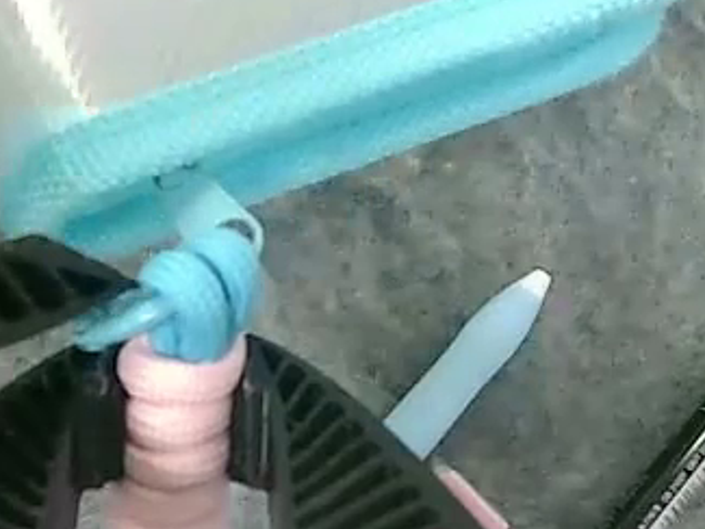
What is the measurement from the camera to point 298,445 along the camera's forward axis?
113 mm

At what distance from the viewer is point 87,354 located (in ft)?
0.415

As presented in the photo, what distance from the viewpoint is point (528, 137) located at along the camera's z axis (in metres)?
0.222

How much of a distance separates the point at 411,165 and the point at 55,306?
0.353ft

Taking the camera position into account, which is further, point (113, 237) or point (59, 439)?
point (113, 237)

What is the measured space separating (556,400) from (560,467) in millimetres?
14

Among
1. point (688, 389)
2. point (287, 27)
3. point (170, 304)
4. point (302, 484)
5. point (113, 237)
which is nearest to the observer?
point (302, 484)

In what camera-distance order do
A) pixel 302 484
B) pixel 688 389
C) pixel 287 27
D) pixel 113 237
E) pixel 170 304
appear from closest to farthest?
pixel 302 484
pixel 170 304
pixel 113 237
pixel 287 27
pixel 688 389

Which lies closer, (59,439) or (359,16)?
(59,439)

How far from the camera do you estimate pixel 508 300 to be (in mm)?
212

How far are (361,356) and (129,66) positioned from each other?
0.079 m

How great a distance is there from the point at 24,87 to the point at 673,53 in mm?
144

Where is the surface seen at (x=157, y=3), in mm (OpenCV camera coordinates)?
(-41, -55, 201)

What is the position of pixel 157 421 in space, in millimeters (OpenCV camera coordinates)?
(-25, 20, 126)

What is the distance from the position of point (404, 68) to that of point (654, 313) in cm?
9.2

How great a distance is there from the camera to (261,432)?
0.124 meters

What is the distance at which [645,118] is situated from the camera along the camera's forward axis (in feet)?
0.747

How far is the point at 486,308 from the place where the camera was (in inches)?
8.39

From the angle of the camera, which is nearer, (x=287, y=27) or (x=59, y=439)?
(x=59, y=439)

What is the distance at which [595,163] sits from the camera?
8.85 inches

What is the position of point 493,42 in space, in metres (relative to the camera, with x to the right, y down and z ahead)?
(0.025, -0.040, 0.177)

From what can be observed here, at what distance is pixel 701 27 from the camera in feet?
0.760
